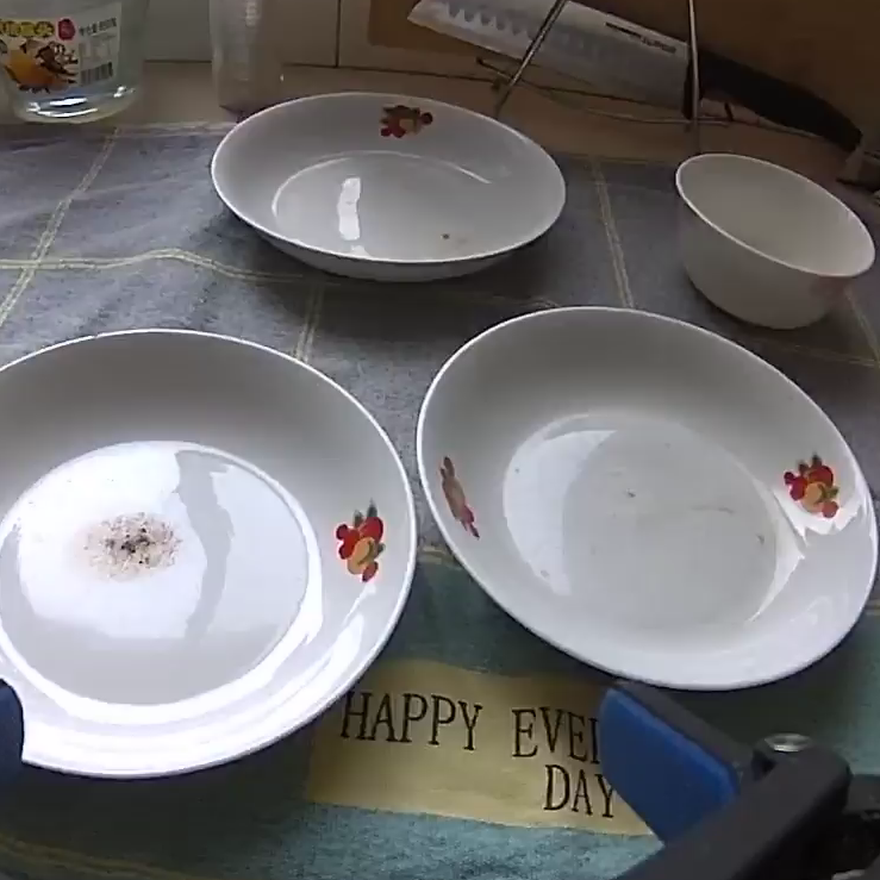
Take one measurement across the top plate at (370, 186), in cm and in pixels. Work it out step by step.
Real span ≈ 18.2 cm
Opposite edges: (213, 171), (564, 203)
Apparent span = √((564 - 213)² + (203 - 171)²) = 352 px
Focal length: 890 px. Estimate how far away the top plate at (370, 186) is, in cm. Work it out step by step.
Depth = focal length × real span / apparent span = 890 × 18.2 / 352 = 46.0 cm
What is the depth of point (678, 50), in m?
0.470
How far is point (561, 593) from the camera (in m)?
0.304
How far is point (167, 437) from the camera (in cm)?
34.3
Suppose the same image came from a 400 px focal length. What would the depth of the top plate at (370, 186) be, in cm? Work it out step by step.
Depth = focal length × real span / apparent span = 400 × 18.2 / 352 = 20.7 cm
